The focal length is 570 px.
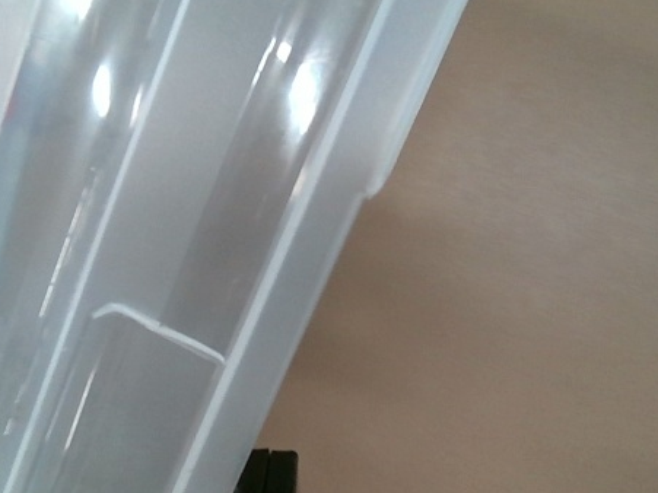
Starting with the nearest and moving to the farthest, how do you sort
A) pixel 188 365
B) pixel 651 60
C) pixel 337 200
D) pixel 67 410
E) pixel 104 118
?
pixel 337 200 < pixel 188 365 < pixel 67 410 < pixel 104 118 < pixel 651 60

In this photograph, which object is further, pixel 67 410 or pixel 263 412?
pixel 67 410

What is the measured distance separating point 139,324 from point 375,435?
0.528 ft

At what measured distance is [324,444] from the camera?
0.309 meters

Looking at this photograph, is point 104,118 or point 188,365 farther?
point 104,118

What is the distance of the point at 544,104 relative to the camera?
0.284m

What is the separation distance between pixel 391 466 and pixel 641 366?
0.451 ft

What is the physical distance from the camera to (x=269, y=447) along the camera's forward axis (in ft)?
1.030

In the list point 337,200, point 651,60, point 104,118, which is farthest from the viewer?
point 651,60

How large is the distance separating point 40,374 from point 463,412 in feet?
0.683

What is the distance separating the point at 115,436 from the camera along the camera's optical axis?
0.199 metres

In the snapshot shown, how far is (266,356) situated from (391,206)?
16.8 cm

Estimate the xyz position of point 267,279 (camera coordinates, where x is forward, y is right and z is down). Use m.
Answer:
(0.143, -0.016, 0.008)

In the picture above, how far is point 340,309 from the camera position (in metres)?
0.304

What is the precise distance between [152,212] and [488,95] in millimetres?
173

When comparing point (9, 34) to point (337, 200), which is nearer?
point (337, 200)

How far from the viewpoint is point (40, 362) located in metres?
0.236

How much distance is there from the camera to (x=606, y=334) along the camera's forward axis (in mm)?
285

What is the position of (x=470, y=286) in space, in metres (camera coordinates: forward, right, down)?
(0.294, 0.073, 0.021)

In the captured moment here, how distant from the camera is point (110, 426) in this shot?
7.88 inches

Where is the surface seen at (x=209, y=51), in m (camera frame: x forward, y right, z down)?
(0.225, -0.047, -0.077)

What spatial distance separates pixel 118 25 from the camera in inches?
9.20

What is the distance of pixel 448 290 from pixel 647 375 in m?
0.106
